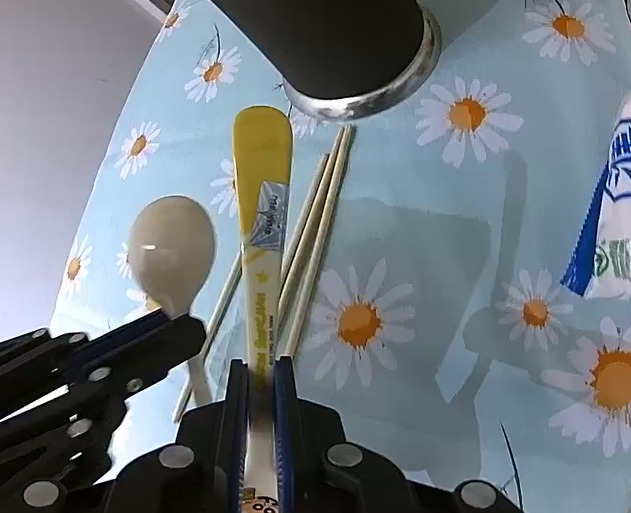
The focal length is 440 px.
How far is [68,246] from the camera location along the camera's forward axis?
4.537 feet

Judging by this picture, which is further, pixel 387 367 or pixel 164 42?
pixel 164 42

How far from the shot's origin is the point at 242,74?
337mm

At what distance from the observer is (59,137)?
129.6 centimetres

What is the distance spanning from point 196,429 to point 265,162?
72 millimetres

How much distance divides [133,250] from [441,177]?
0.530 ft

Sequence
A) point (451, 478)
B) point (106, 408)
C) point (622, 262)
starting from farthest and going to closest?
point (451, 478) > point (622, 262) > point (106, 408)

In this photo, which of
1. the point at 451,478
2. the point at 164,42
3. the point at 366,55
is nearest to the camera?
the point at 451,478

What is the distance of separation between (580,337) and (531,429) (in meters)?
0.05

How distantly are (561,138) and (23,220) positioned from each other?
1500 millimetres

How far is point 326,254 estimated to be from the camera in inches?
9.77

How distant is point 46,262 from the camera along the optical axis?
1306mm

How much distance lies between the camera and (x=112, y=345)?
0.519 feet

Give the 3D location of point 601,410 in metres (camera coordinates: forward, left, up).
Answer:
(0.156, -0.132, -0.067)

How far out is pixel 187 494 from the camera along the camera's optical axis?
0.07 metres

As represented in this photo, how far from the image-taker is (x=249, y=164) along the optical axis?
0.12 metres

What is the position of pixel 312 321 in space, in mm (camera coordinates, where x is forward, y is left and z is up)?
(239, 1, -36)

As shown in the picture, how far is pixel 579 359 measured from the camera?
0.17m

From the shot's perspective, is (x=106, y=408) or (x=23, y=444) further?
(x=106, y=408)

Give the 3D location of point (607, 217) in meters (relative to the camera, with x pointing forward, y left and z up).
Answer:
(0.167, -0.136, 0.018)

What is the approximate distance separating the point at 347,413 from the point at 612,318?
14.1 centimetres

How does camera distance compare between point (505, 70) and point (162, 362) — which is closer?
point (162, 362)

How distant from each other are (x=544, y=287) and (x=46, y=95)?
5.165ft
